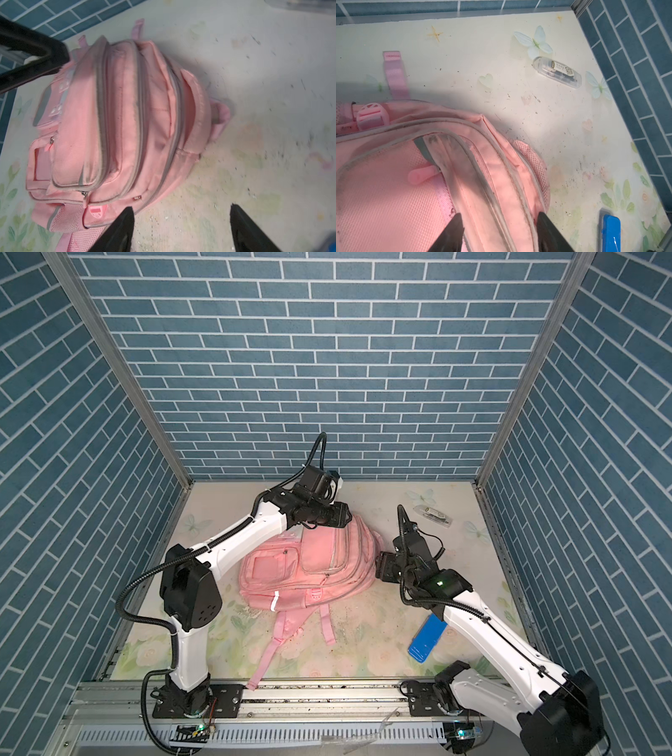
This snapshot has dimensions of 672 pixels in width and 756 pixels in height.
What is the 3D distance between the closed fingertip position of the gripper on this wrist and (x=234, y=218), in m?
0.035

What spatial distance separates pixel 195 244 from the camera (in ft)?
0.728

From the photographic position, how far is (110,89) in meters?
0.223

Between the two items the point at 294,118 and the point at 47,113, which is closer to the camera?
the point at 294,118

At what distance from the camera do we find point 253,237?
61mm

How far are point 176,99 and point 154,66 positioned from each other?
0.071m

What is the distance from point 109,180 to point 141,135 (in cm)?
7.8

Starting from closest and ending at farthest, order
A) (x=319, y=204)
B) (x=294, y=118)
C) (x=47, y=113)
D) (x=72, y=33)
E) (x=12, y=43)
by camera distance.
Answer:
(x=12, y=43), (x=319, y=204), (x=294, y=118), (x=47, y=113), (x=72, y=33)

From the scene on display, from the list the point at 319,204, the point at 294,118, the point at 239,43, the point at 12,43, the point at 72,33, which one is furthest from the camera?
the point at 72,33

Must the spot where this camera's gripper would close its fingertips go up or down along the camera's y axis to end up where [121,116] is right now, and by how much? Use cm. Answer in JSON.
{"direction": "up", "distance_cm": 6.6}

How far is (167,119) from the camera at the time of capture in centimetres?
21.0

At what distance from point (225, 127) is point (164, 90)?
126mm

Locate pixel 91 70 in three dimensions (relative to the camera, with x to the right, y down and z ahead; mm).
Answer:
(-114, -78, 228)

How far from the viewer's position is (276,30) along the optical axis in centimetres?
25.6

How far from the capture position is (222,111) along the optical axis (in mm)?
254

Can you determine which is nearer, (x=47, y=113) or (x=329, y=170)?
(x=329, y=170)

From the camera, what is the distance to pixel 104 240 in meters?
0.067

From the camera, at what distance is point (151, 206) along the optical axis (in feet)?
0.882

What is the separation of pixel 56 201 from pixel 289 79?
468 mm

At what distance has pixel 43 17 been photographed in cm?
53.0

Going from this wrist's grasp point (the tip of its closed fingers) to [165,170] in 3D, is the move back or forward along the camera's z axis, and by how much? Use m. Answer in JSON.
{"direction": "forward", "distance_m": 0.108}

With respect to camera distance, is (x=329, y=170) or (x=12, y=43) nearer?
(x=12, y=43)

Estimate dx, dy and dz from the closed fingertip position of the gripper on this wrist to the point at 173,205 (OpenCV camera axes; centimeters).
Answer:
(0.4, 8.2, 16.0)

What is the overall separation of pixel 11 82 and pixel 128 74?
0.125 m

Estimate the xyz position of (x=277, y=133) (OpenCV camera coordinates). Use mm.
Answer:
(176, 11, 213)

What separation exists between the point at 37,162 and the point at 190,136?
1.234 feet

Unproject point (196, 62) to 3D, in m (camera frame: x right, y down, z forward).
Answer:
(0.063, -0.128, 0.309)
